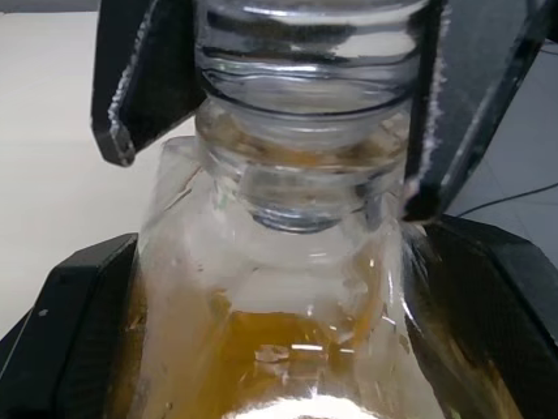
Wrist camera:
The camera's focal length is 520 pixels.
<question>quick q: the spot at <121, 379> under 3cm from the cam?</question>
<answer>no</answer>
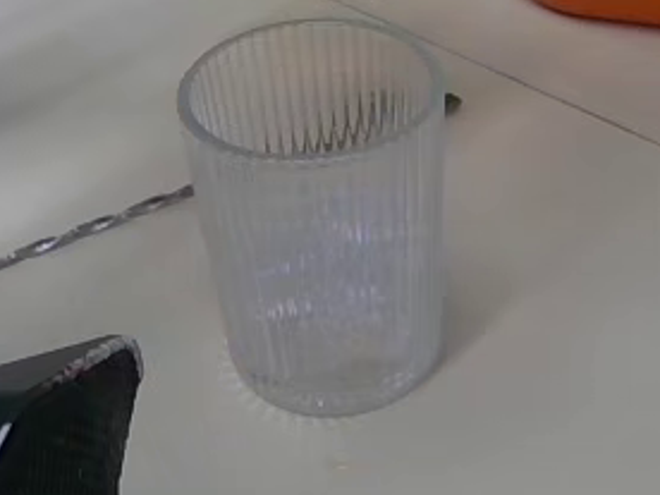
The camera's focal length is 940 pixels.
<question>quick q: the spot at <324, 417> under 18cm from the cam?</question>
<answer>no</answer>
